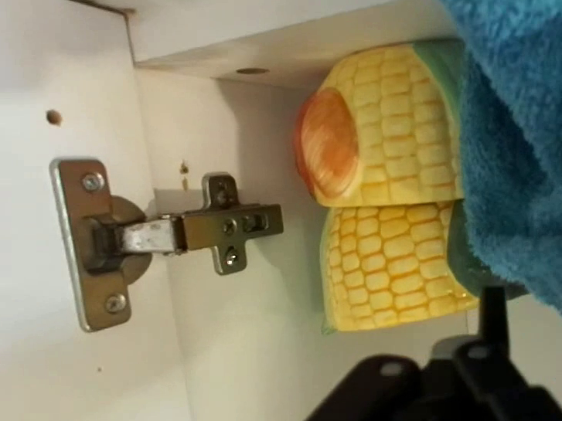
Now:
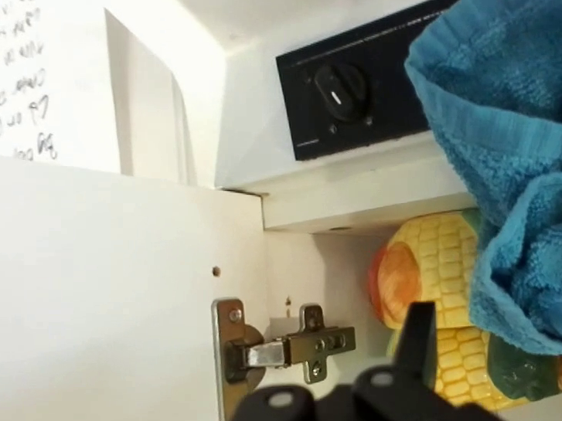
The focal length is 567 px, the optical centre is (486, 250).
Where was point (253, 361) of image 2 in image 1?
[131, 245]
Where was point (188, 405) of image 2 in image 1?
[23, 306]
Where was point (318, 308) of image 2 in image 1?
[229, 179]
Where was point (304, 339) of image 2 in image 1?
[208, 218]
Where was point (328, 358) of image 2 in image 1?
[248, 243]
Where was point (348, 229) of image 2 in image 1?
[264, 72]
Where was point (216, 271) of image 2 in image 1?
[53, 117]
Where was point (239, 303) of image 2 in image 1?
[98, 166]
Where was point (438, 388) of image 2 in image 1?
[383, 284]
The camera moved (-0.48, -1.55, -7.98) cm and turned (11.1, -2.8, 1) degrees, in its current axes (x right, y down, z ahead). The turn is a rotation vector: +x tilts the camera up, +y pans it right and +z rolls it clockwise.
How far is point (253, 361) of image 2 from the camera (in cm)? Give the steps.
Same point in image 1: (131, 245)
Lens distortion: small
With the camera's turn undone = (131, 245) rotated by (-11.1, 2.8, -1) degrees = (163, 361)
Parallax in x = 163 − 253 = -90 px
Pixels from centre = 163 − 486 = -323 px
Depth = (focal length × move right − pixels from centre × move ahead) ÷ parallax = (567 × (-0.48) − (-323) × (-7.98)) ÷ (-90) = (-272.16 − 2577.54) ÷ (-90) = -2849.7 ÷ (-90) = 31.7 cm
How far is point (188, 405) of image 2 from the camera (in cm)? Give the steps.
Same point in image 1: (23, 306)
Lens distortion: small
With the camera's turn undone = (23, 306) rotated by (-11.1, 2.8, -1) degrees = (53, 424)
Parallax in x = 53 − 188 = -135 px
Pixels from centre = 53 − 486 = -433 px
Depth = (focal length × move right − pixels from centre × move ahead) ÷ parallax = (567 × (-0.48) − (-433) × (-7.98)) ÷ (-135) = (-272.16 − 3455.34) ÷ (-135) = -3727.5 ÷ (-135) = 27.6 cm
